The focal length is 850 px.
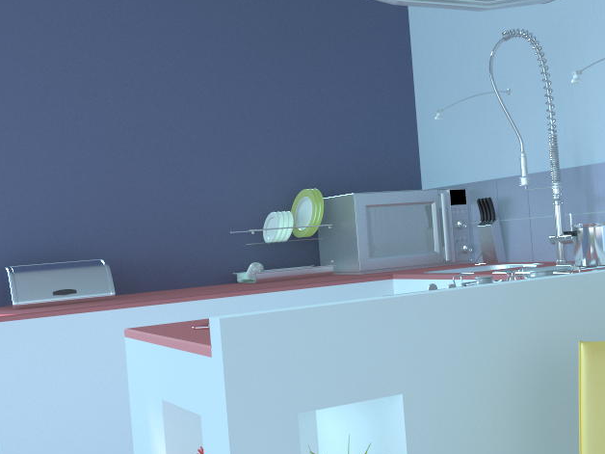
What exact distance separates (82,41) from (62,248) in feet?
2.78

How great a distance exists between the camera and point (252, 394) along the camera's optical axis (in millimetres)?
1429

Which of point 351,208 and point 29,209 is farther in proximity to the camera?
point 351,208

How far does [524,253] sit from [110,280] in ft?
5.61

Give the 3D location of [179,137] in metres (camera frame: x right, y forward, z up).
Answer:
(-0.53, 3.71, 0.39)

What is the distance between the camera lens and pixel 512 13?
360cm

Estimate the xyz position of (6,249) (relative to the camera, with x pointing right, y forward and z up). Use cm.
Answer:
(-115, 337, -9)

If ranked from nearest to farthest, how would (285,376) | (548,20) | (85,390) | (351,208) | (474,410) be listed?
(285,376)
(474,410)
(85,390)
(548,20)
(351,208)

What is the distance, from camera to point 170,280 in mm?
3659

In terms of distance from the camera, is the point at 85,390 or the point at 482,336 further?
the point at 85,390

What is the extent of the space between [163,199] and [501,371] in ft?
7.42

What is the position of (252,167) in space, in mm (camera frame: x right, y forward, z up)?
(-222, 3857, 268)

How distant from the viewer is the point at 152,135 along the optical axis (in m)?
3.66

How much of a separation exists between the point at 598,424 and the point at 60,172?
2.58 metres

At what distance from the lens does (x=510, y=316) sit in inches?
66.4

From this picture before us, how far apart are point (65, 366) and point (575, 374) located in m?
1.75

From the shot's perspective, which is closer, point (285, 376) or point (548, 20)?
point (285, 376)

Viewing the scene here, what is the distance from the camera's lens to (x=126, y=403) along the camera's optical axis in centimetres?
294

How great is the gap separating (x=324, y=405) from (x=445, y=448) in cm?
28

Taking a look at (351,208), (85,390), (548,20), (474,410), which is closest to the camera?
(474,410)

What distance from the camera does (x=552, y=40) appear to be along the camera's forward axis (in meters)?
3.40

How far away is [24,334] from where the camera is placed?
111 inches

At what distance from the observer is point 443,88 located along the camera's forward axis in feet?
13.3
